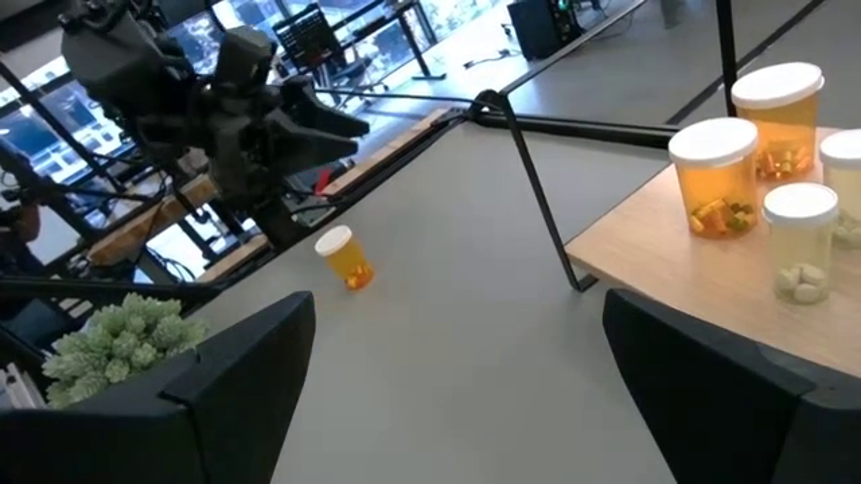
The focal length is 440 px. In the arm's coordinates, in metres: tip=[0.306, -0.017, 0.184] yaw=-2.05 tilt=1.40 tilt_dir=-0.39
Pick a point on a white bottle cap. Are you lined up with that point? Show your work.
White bottle cap: at (799, 203)
Spot straight below the gripper: below the picture
Error right in the picture ≈ 0.136 m
Error up in the picture ≈ 0.099 m
Picture right, in the arm's axes = (cos(yaw), sin(yaw)) = (cos(-2.05), sin(-2.05)) = (-0.461, -0.887)
Picture up, in the arm's axes = (-sin(yaw), cos(yaw)) = (0.887, -0.461)
Move = error right * picture right + error up * picture up = 0.136 * (-0.461, -0.887) + 0.099 * (0.887, -0.461) = (0.025, -0.166) m
New position = tip + move = (0.306, -0.017) + (0.025, -0.166) = (0.331, -0.183) m
Distance to move = sqrt(0.025^2 + (-0.166)^2) = 0.168 m
Lined up (within 0.02 m)? 0.168 >= 0.02, so no
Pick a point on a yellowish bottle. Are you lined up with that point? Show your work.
Yellowish bottle: at (713, 147)
Spot straight below the gripper: below the picture
Error right in the picture ≈ 0.133 m
Error up in the picture ≈ 0.164 m
Picture right, in the arm's axes = (cos(yaw), sin(yaw)) = (cos(-2.05), sin(-2.05)) = (-0.461, -0.887)
Picture up, in the arm's axes = (-sin(yaw), cos(yaw)) = (0.887, -0.461)
Move = error right * picture right + error up * picture up = 0.133 * (-0.461, -0.887) + 0.164 * (0.887, -0.461) = (0.084, -0.194) m
New position = tip + move = (0.306, -0.017) + (0.084, -0.194) = (0.390, -0.211) m
Distance to move = sqrt(0.084^2 + (-0.194)^2) = 0.211 m
Lined up (within 0.02 m)? 0.211 >= 0.02, so no
